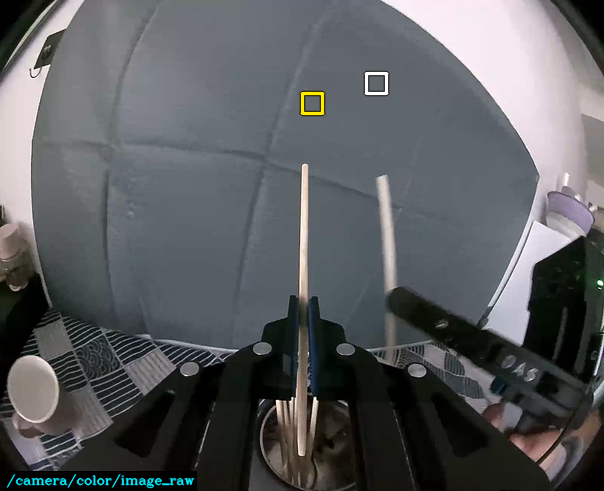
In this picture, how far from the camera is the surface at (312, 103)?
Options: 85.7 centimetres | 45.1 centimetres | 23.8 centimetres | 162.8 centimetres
23.8 centimetres
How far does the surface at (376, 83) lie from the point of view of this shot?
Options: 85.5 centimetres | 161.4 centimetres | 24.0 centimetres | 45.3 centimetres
24.0 centimetres
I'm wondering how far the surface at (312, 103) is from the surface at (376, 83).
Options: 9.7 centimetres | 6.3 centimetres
9.7 centimetres
